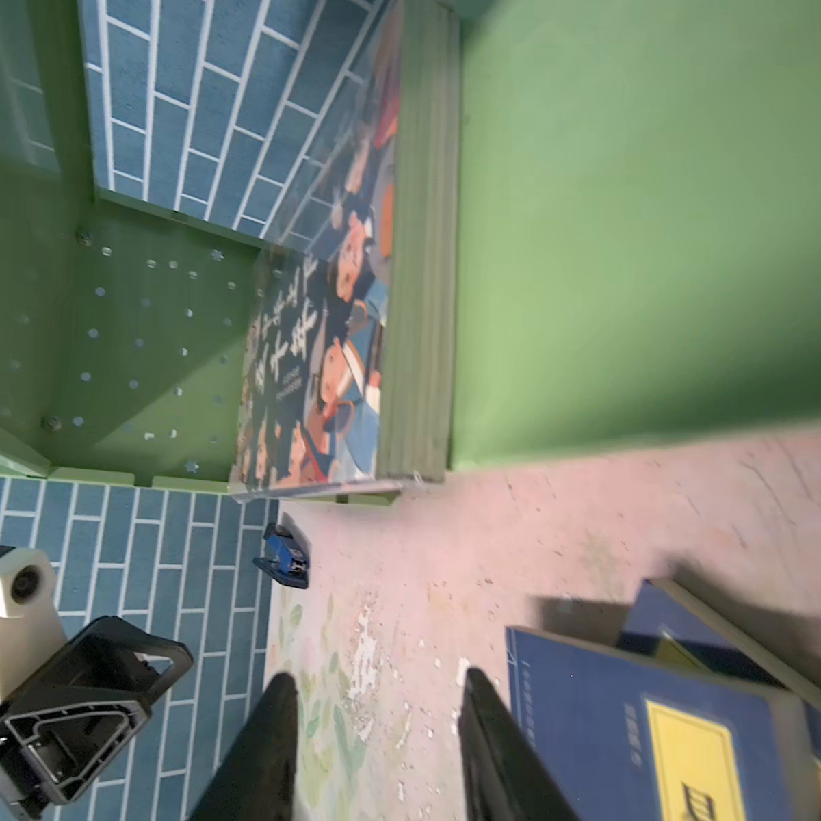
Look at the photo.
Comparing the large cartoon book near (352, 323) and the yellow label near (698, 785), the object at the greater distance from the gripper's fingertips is the yellow label.
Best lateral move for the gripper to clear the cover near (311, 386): right.
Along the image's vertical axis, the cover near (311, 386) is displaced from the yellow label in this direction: up.
